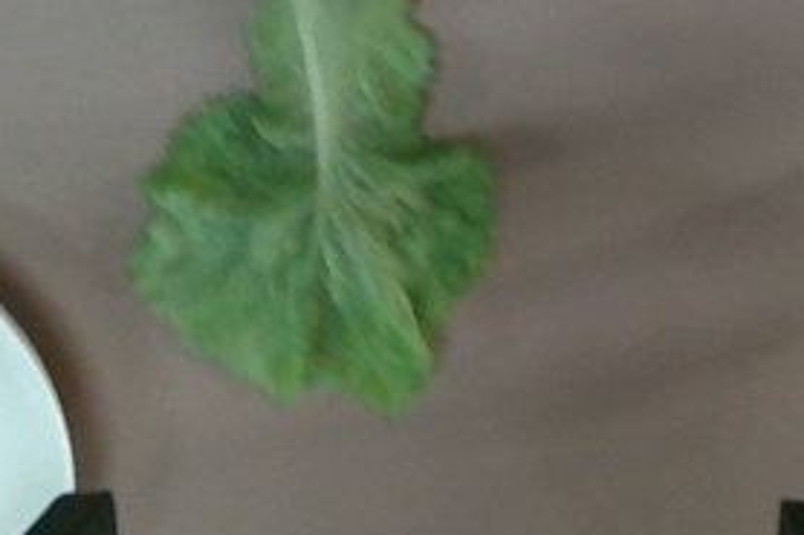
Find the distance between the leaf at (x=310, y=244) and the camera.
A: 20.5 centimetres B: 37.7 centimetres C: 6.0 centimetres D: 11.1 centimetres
B
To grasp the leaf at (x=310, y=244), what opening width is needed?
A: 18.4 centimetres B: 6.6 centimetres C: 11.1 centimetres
C
